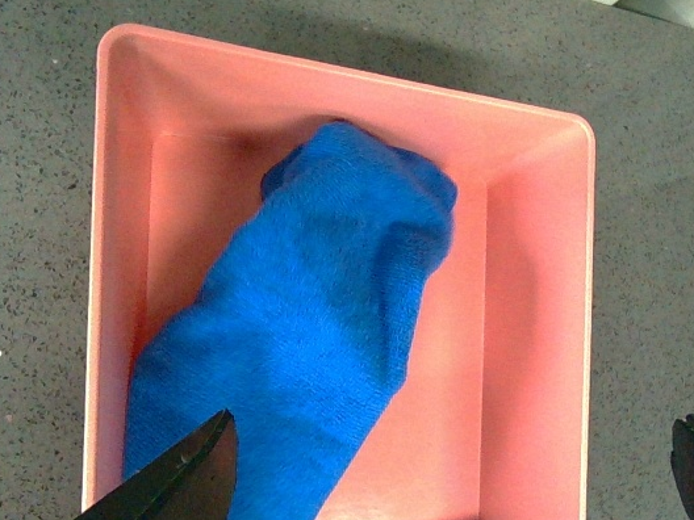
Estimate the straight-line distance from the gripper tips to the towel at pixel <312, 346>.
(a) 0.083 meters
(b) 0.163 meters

(b) 0.163 meters

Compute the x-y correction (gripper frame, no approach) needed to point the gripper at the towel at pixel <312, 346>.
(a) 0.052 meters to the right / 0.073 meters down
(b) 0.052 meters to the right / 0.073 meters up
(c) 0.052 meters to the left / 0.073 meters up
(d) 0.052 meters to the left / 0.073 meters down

(d) 0.052 meters to the left / 0.073 meters down

